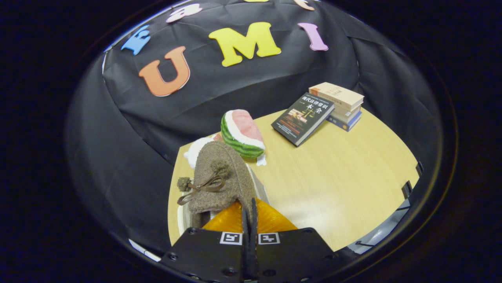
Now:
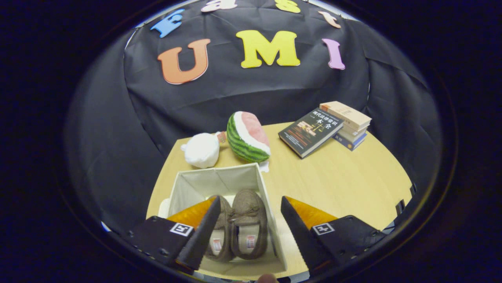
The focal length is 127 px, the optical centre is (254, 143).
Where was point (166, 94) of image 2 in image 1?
[158, 107]
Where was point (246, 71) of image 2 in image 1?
[229, 69]
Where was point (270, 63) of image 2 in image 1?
[250, 56]
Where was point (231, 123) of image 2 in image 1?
[223, 125]
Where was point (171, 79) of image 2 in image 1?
[158, 92]
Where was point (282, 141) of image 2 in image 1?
[276, 131]
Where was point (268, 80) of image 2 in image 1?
[253, 73]
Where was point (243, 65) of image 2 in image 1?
[224, 64]
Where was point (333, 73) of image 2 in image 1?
[318, 55]
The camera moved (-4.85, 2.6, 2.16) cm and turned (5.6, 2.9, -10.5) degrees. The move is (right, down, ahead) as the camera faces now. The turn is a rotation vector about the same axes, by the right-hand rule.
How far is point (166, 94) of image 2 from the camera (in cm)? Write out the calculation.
Same point in image 1: (158, 107)
Lens distortion: too large to triangulate
Depth: about 57.2 cm
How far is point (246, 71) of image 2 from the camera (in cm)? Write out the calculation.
Same point in image 1: (229, 69)
Lens distortion: too large to triangulate
Depth: about 58.8 cm
